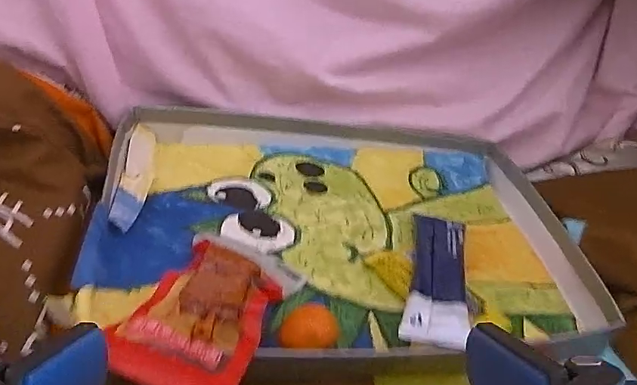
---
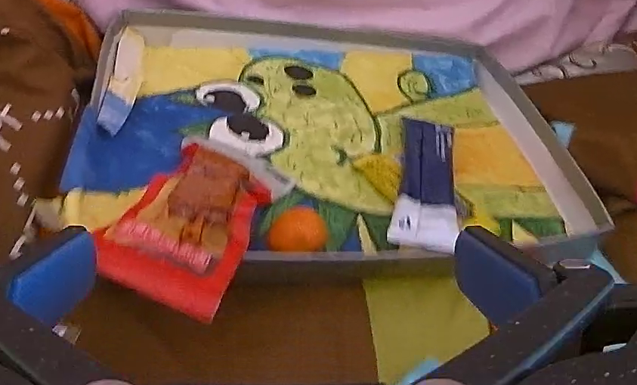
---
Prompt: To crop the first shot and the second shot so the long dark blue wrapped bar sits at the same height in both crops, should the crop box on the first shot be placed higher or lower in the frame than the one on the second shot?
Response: lower

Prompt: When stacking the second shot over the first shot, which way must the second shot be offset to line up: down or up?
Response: down

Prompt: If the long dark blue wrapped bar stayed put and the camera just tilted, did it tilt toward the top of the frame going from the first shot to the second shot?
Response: no

